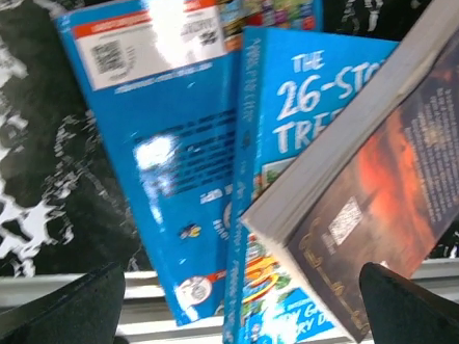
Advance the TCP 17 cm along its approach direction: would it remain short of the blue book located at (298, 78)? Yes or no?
no
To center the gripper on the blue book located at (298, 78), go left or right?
right
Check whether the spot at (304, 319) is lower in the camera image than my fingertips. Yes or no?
yes
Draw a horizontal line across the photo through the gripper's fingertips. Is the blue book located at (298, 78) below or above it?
above
